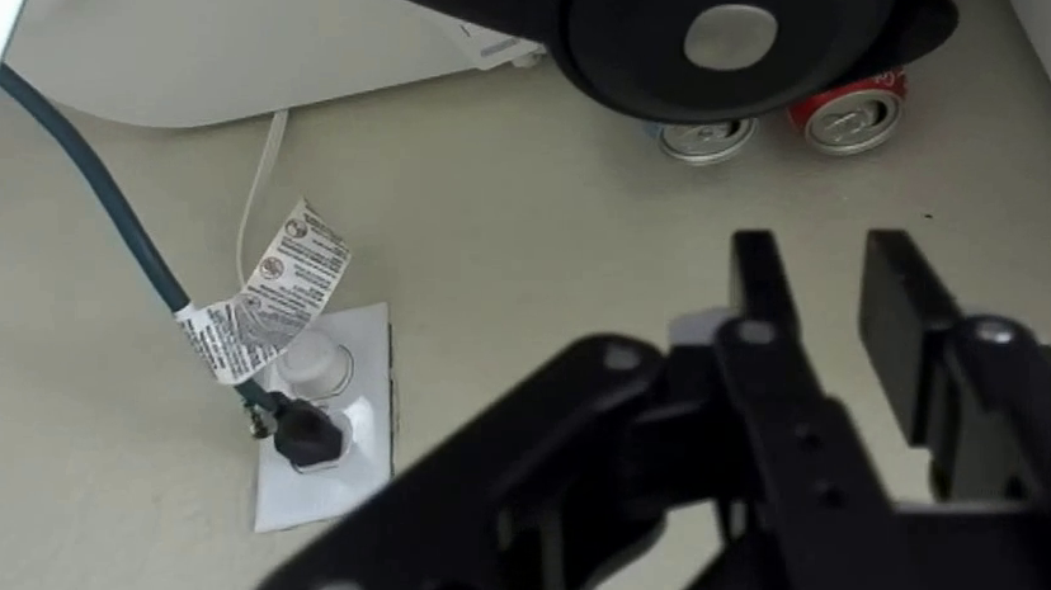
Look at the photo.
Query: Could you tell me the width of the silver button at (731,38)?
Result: It's about 2.6 cm across.
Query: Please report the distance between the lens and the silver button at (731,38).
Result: The silver button at (731,38) sits about 26.0 cm away.
